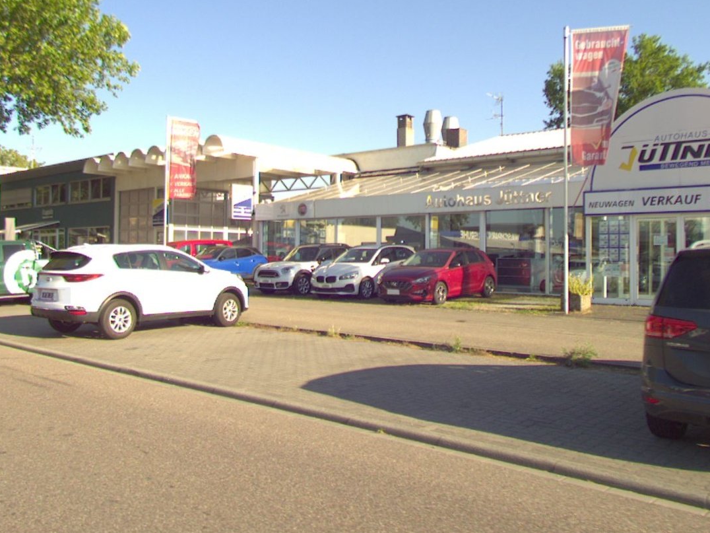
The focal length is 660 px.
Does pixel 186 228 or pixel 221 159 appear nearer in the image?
pixel 221 159

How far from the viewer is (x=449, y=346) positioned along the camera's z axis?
11.3 m

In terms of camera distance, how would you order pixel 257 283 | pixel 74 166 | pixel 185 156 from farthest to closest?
pixel 74 166 → pixel 185 156 → pixel 257 283

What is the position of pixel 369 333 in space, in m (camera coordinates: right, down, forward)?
(0.28, 1.25, 12.86)

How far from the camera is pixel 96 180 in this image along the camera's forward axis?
3672cm

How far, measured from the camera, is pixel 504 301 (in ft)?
64.1

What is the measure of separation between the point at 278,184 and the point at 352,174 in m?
4.48

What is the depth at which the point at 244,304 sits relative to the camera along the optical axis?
14.1 metres

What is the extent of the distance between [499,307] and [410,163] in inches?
575

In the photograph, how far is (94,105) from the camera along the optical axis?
24.5 metres

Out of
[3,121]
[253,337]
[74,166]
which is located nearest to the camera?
[253,337]

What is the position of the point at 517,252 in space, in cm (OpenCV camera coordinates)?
(676, -59, 2762)

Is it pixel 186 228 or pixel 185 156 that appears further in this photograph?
pixel 186 228

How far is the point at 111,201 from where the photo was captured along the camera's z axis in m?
41.2

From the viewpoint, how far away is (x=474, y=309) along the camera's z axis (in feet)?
56.9

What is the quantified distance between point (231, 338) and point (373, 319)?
13.0 ft

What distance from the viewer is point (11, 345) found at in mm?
11465

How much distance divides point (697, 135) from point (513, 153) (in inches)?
505

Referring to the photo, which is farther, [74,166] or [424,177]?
[74,166]

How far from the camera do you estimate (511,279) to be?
24277 mm

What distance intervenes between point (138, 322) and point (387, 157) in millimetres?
21967

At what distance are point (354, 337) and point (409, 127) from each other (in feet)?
97.3

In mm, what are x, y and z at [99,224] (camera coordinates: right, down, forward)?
(-14311, -2279, 36427)
